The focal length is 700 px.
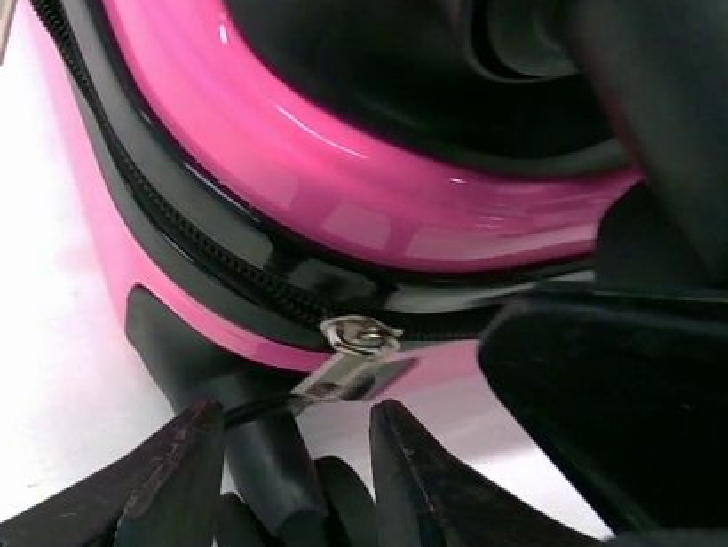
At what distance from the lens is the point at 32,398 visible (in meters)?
0.23

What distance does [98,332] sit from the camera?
0.25 meters

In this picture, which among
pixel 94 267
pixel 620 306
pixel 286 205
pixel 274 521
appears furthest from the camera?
pixel 94 267

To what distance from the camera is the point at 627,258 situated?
3.02 inches

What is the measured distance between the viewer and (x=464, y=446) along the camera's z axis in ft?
0.90

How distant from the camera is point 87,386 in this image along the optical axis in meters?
0.24

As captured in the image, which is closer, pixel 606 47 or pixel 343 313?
pixel 606 47

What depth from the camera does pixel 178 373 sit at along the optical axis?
186 millimetres

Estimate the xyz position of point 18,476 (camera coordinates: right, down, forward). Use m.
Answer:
(-0.114, 0.067, 0.217)

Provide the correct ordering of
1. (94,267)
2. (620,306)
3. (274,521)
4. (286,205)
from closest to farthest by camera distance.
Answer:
(620,306)
(286,205)
(274,521)
(94,267)

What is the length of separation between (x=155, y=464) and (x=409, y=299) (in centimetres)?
5.6

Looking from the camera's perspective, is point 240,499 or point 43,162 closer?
point 240,499

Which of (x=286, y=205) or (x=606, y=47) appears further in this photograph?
(x=286, y=205)

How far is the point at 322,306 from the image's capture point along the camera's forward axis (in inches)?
5.24

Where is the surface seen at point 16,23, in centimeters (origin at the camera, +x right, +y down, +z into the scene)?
(-14.6, -10.4, 29.3)

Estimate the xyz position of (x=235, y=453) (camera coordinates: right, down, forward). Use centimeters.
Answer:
(-3.5, 4.9, 18.4)

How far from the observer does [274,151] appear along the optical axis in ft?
0.35

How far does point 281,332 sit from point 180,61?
58 mm

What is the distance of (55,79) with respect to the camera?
28.6cm

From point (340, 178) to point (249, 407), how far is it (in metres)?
0.09

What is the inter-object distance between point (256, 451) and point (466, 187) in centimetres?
10.4

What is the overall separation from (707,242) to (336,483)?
15.0cm
